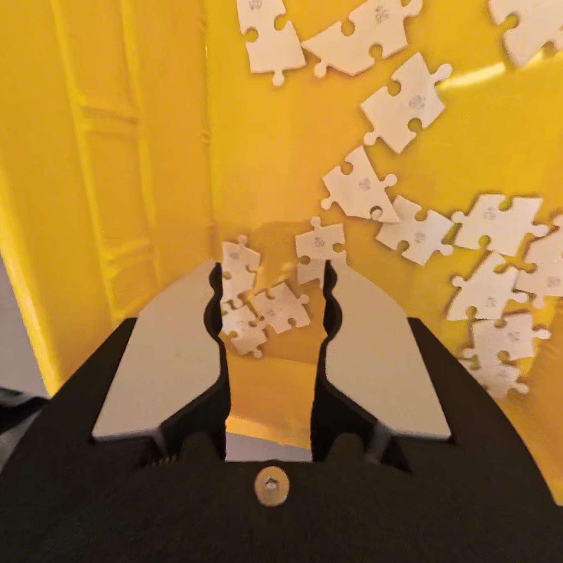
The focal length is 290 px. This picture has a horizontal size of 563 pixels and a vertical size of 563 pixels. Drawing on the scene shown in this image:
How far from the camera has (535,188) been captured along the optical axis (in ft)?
0.436

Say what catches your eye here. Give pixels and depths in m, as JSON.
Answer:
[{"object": "yellow bin", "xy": [140, 125], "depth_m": 0.106}]

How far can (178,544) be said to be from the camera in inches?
1.65

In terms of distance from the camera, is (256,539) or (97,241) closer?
(256,539)

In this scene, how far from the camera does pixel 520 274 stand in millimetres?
144

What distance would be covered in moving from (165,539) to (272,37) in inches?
6.69

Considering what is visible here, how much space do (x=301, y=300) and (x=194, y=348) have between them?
9.9 centimetres

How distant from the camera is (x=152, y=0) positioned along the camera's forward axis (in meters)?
0.103

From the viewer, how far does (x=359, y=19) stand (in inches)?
4.81

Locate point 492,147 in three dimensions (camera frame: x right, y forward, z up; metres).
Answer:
(0.092, 0.131, 0.059)

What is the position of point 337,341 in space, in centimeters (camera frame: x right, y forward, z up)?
(1.6, 8.3, -1.7)

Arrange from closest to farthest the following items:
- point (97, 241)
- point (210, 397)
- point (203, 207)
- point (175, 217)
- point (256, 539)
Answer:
point (256, 539), point (210, 397), point (97, 241), point (175, 217), point (203, 207)

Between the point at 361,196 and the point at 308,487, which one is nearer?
the point at 308,487

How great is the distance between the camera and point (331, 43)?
0.413 ft

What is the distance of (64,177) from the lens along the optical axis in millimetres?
82

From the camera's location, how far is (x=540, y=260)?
0.141 m

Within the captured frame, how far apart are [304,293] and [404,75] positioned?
0.368 feet

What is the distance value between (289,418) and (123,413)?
109 mm
